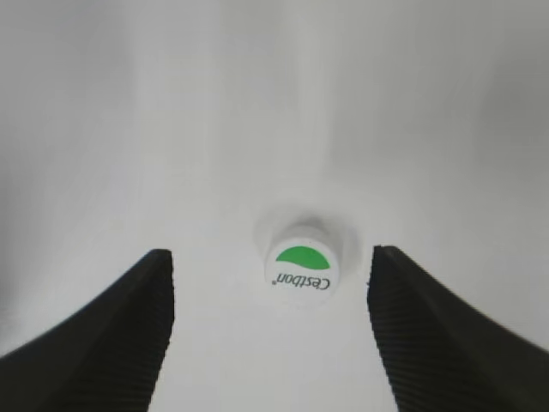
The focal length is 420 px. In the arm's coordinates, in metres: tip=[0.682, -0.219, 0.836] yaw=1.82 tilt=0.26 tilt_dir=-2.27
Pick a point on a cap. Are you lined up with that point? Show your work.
Cap: pixel (304, 263)
Spot straight below the gripper: (287, 232)
Error right in the picture: about 0.007 m
Error up in the picture: about -0.011 m
Picture right, in the arm's axes = (cos(yaw), sin(yaw)) = (cos(1.82), sin(1.82)) = (-0.247, 0.969)
Picture up, in the arm's axes = (-sin(yaw), cos(yaw)) = (-0.969, -0.247)
Move = error right * picture right + error up * picture up = 0.007 * (-0.247, 0.969) + (-0.011) * (-0.969, -0.247) = (0.009, 0.009) m
New position = tip + move = (0.682, -0.219) + (0.009, 0.009) = (0.691, -0.210) m
Length of the move = sqrt(0.009^2 + 0.009^2) = 0.013 m
Lined up (within 0.02 m)? 0.013 < 0.02, so yes
